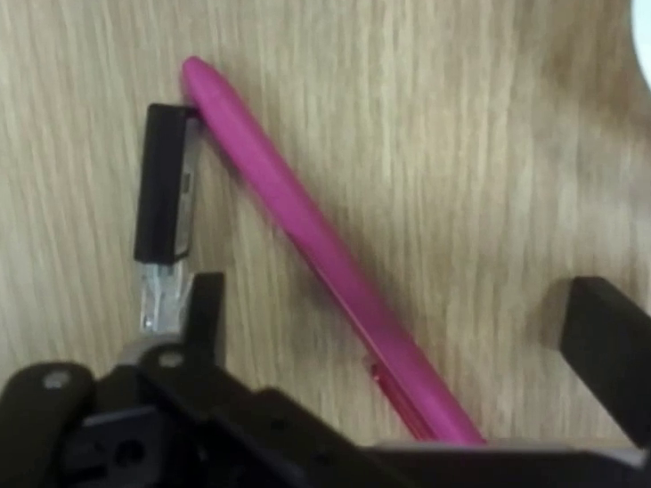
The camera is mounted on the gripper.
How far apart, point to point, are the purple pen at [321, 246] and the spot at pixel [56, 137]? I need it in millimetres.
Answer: 76
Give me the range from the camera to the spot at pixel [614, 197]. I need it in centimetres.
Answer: 15.7
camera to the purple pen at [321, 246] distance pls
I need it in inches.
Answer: 6.1
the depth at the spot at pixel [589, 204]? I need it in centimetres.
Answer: 15.8
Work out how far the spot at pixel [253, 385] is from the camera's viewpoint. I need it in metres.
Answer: 0.175
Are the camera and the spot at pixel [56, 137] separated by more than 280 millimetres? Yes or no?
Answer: No.
